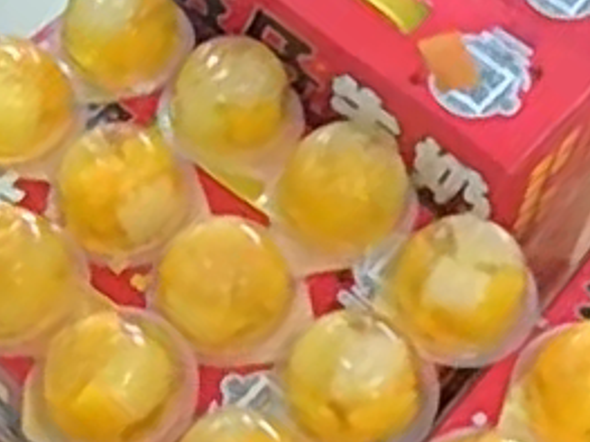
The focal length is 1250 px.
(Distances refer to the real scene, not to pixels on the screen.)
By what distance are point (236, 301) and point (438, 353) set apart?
0.302ft

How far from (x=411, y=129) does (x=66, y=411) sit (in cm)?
20.0

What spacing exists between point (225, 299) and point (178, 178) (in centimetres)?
7.3

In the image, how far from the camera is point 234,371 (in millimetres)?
548

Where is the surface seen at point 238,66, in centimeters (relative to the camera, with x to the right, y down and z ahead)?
(-2.6, -7.3, 58.9)

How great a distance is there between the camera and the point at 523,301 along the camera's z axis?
1.793 feet

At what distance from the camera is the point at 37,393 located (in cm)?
52.0

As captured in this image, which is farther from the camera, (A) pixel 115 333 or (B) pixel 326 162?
(B) pixel 326 162

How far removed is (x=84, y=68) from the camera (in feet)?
2.05

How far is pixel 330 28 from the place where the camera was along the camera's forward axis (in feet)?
1.93

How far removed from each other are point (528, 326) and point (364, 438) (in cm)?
9.0

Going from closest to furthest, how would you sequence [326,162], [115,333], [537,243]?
[115,333], [326,162], [537,243]

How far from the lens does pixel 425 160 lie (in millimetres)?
576

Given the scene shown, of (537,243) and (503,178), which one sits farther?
(537,243)

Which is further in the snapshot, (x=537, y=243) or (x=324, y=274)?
(x=537, y=243)

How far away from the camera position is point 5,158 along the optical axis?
23.60 inches

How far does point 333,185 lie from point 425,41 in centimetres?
7.7

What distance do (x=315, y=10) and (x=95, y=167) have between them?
13.0cm

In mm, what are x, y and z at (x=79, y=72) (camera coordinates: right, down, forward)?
(-108, -74, 625)

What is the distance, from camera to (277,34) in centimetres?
61.2

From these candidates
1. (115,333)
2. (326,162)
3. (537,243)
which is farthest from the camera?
(537,243)

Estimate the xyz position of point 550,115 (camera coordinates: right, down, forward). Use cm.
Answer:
(11.1, -4.6, 54.8)

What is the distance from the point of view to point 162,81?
2.049 ft
